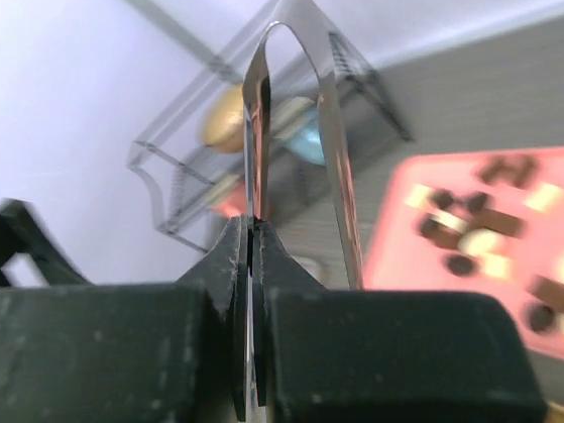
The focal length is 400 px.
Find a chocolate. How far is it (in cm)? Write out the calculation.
Location: (556, 296)
Endpoints: (546, 305), (562, 284)
Size in the image = sqrt((562 - 546)^2 + (305 - 284)^2) = 26 px
True size ≈ 2.4 cm
Depth = focal length * true size / size in the image = 400 * 2.4 / 26 = 36.9 cm
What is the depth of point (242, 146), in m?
0.634
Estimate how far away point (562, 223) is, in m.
0.401
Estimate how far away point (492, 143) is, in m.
0.504
